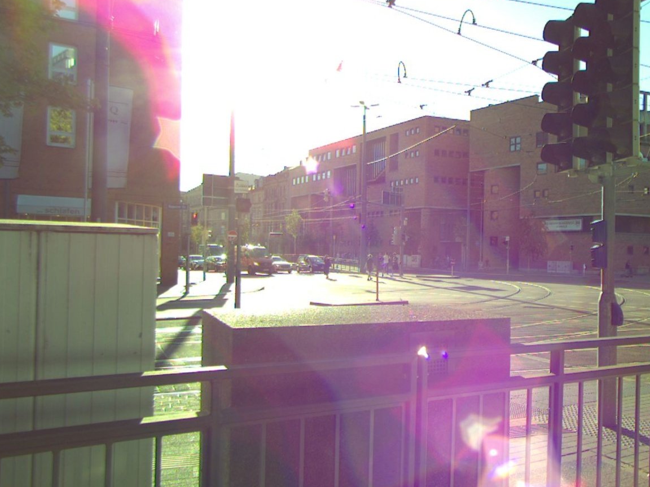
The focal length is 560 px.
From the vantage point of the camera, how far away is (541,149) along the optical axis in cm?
486

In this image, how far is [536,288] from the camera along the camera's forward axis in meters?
23.9

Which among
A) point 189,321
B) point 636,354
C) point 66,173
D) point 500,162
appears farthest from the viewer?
point 500,162

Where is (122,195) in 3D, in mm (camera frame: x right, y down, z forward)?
(-9458, -2175, 27183)

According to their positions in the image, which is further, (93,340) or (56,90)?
(56,90)

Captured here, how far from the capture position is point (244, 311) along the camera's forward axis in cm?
1387

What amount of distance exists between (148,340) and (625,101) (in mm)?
8270

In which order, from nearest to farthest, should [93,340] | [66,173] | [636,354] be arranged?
[636,354] → [93,340] → [66,173]

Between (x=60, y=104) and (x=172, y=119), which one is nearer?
(x=60, y=104)

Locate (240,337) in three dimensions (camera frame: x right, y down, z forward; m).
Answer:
(-1.44, 1.58, 9.83)

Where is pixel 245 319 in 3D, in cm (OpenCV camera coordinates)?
(-175, 163, 1258)

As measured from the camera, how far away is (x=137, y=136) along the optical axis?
27.4 m

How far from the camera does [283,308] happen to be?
14.5 meters

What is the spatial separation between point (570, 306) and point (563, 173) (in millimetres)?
12388

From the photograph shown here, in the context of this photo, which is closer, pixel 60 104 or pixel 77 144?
pixel 60 104

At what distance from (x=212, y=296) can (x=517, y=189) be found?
187 feet

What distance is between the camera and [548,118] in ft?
15.6

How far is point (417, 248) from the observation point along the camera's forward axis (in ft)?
252

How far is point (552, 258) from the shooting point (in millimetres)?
64044

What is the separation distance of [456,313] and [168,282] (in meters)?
16.1

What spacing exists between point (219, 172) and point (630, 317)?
24639mm

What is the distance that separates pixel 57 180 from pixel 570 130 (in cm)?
2566

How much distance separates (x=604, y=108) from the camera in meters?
4.25
